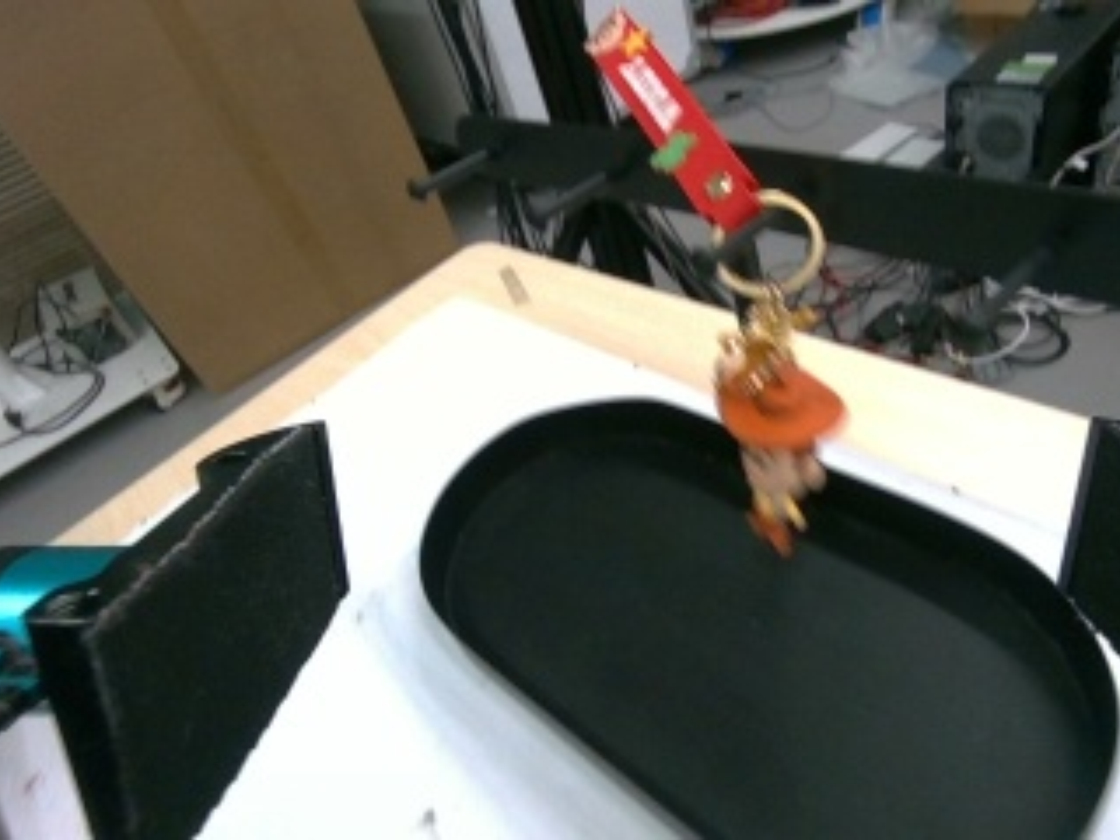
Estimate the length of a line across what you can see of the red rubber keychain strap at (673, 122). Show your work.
Physical span ≈ 1.6 cm
Edges: (652, 138), (697, 105)
Span in the image = √((697 − 652)² + (138 − 105)²) = 56 px
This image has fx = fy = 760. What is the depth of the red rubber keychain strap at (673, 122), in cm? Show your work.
Depth = focal length × physical span ÷ span in the image = 760 × 1.6 ÷ 56 = 21.7 cm
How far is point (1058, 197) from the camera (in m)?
0.16
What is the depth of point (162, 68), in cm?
147.7
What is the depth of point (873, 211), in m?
0.19
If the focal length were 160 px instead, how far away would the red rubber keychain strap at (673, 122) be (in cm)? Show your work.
Depth = focal length × physical span ÷ span in the image = 160 × 1.6 ÷ 56 = 4.6 cm
